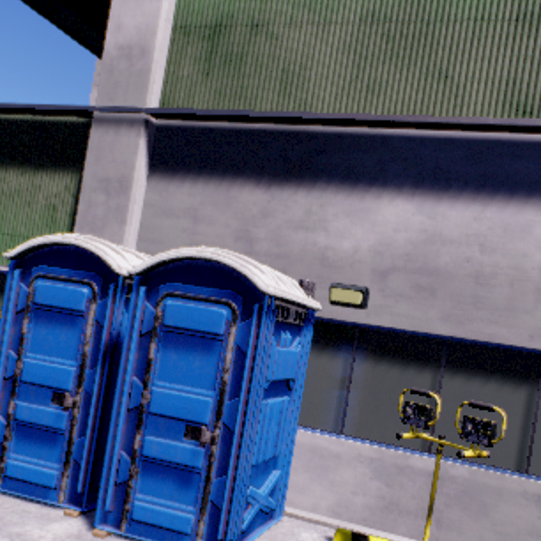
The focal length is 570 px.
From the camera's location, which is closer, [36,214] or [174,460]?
[174,460]

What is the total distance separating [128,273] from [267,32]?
4.33 m

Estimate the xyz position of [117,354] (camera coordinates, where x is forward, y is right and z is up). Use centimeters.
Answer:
(644, -164, -96)

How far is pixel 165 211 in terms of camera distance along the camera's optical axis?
860 centimetres

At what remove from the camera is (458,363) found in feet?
21.6

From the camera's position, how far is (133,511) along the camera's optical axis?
18.2ft

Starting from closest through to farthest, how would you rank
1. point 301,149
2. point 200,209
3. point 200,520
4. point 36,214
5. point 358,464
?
1. point 200,520
2. point 358,464
3. point 301,149
4. point 200,209
5. point 36,214

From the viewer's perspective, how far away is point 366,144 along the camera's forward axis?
7457mm

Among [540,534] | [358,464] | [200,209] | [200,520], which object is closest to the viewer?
[200,520]

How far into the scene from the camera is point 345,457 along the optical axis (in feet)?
22.5

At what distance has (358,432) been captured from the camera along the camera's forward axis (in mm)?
6967

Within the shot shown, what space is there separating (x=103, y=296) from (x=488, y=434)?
4.28 m

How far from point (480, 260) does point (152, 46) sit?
562 centimetres

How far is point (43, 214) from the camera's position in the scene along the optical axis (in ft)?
31.4

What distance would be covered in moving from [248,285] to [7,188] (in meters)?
6.07

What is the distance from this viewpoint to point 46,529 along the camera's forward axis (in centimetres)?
564

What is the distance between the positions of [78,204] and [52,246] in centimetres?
266

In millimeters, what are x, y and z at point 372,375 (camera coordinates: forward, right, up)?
(7018, 1315, -1361)

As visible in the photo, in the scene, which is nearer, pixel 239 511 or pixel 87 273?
pixel 239 511

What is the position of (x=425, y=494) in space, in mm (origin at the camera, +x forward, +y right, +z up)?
(6358, 1864, -2700)

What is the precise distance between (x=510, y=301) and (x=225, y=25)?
5.59 meters

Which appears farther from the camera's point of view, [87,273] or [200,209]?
[200,209]

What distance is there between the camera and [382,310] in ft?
22.9
